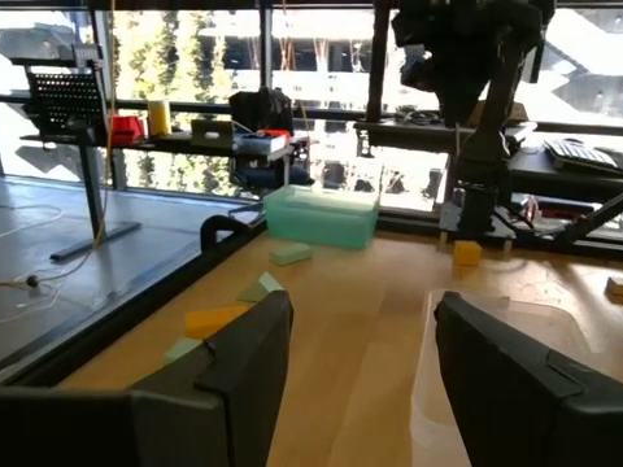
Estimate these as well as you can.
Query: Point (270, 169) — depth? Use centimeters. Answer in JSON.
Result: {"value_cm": 249.8}
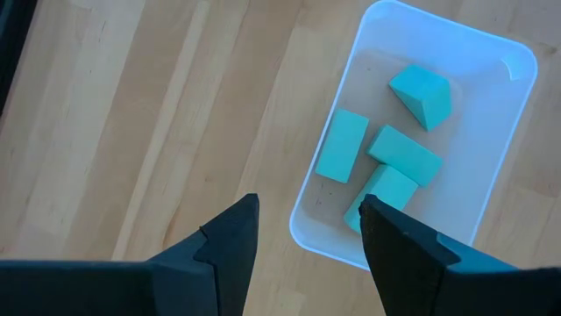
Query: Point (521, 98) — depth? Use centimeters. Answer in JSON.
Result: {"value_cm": 20.0}
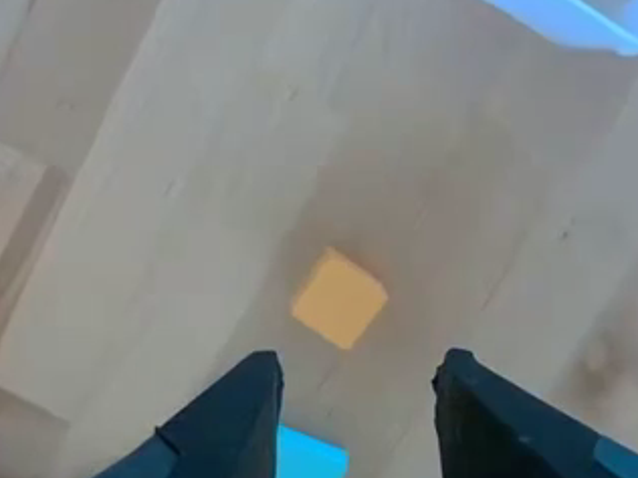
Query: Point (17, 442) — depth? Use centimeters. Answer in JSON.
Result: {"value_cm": 30.0}
